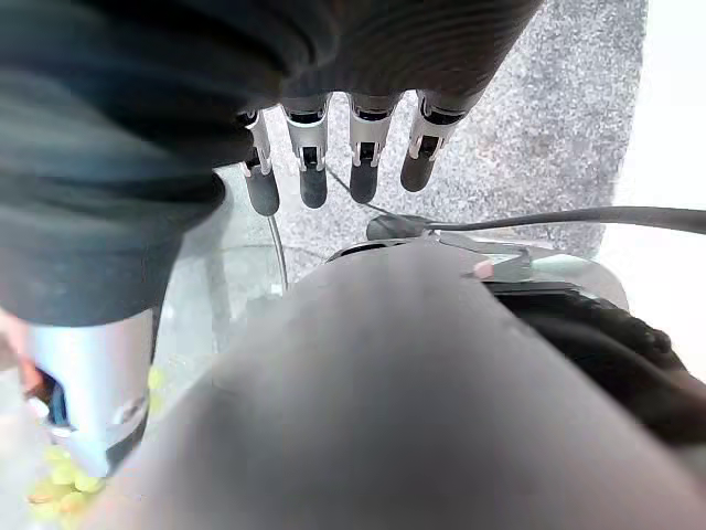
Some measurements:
The distance from the camera to pixel (656, 30) exceeds that to pixel (416, 173) by 37.2 cm.
From the viewpoint of this photo, pixel (126, 394) is 8.4 cm away.
Looking through the camera, pixel (349, 338) is about 8.2 cm away.
The depth of pixel (330, 346) is 8.0 cm.
In camera coordinates, pixel (664, 76) has a depth of 54.8 cm.
